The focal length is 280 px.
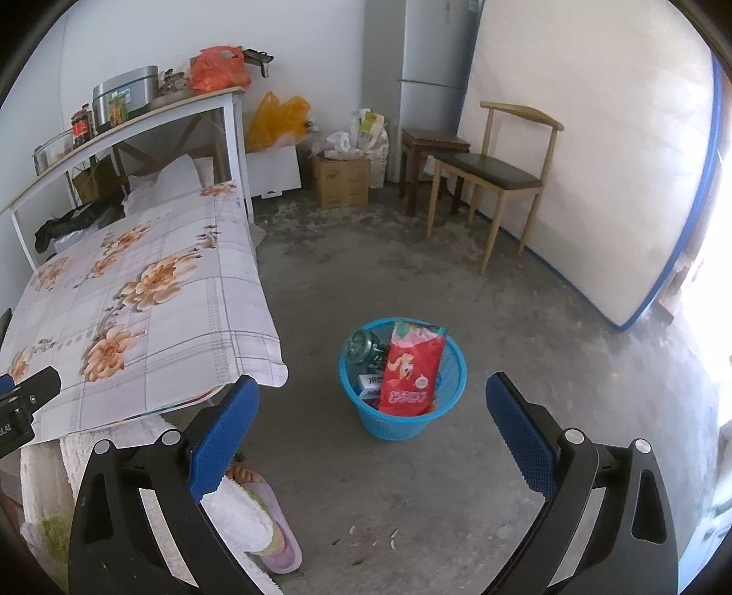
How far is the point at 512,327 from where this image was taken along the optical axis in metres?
0.90

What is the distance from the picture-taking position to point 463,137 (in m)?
1.47

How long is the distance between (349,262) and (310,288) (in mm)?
213

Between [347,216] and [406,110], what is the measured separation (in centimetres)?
78.6

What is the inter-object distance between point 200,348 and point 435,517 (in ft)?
1.90

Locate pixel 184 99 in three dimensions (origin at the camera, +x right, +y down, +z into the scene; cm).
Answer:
(-57.2, -61.0, 53.3)

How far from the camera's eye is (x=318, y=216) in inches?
55.99

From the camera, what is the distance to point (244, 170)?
1.19m

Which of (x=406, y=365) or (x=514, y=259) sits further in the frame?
(x=514, y=259)

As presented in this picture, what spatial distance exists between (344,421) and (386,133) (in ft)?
5.24

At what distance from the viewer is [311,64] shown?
144.4cm

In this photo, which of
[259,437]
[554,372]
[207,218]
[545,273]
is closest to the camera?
[207,218]

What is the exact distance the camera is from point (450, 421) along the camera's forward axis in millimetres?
659

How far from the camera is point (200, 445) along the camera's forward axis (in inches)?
2.46

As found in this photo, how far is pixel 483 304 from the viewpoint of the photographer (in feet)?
3.24

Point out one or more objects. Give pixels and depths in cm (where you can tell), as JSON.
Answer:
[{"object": "crushed clear bottle", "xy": [364, 346]}, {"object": "small white box", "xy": [371, 382], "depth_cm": 52.7}, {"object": "red snack bag", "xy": [412, 371], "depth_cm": 55.7}]

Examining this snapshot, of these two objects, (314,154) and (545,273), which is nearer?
(545,273)

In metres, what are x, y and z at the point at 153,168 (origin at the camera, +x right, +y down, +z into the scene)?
(-1.361, -0.825, 1.189)
